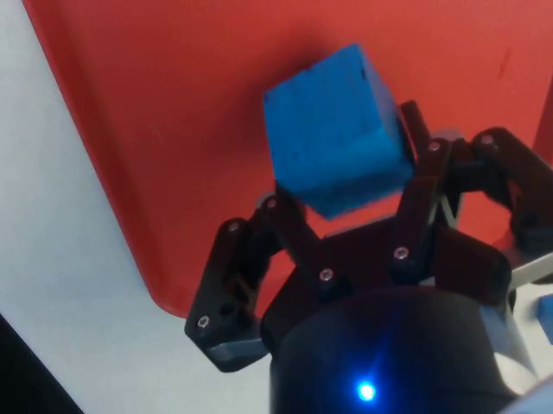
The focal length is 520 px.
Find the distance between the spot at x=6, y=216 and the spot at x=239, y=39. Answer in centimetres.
Close to 18.5cm.
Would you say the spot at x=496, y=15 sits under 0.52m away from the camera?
Yes
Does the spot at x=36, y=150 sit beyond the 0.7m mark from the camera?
No
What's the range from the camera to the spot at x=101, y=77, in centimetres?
Its depth is about 26.5cm.
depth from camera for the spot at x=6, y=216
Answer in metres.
Maybe 0.326m.
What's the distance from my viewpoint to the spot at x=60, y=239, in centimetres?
It's about 34.2cm away.
